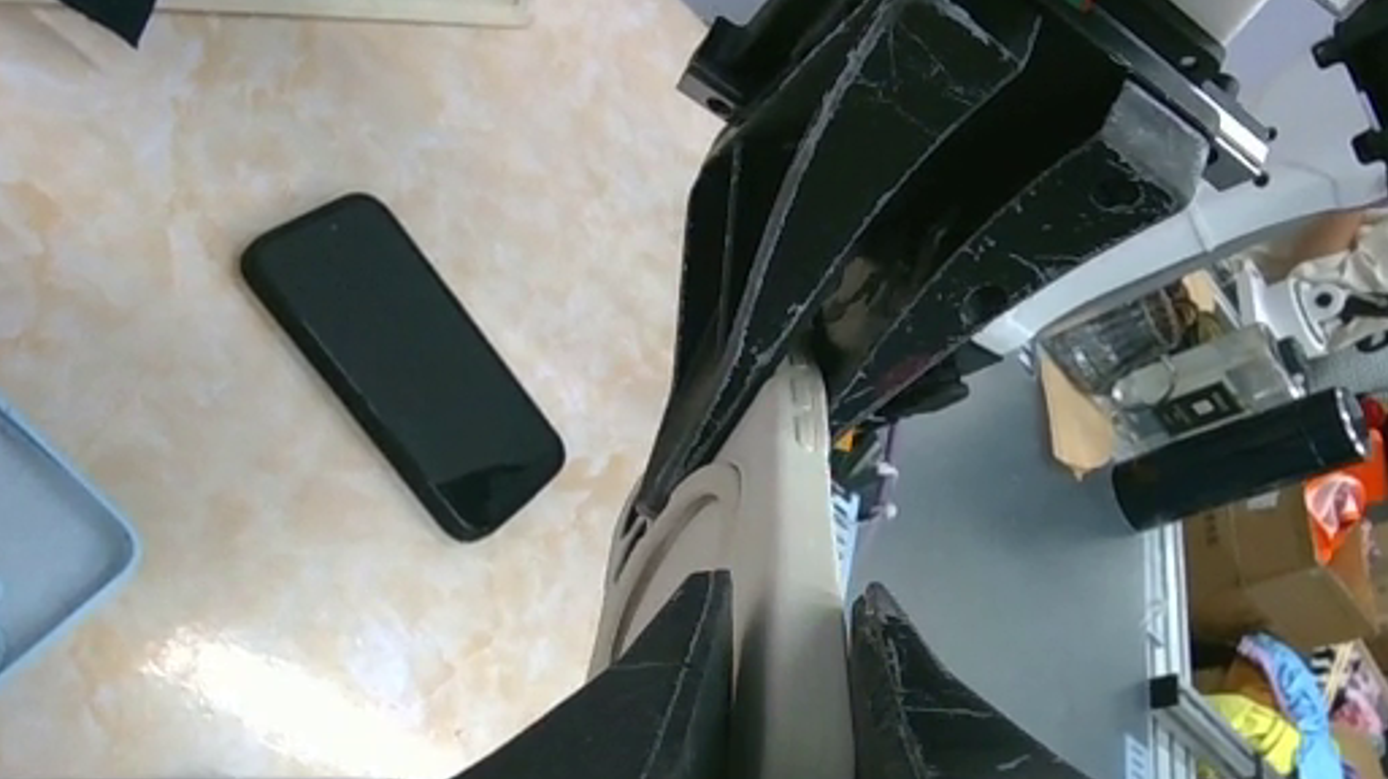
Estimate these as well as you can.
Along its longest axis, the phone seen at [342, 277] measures 151 mm.
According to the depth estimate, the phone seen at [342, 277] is 438 mm from the camera.
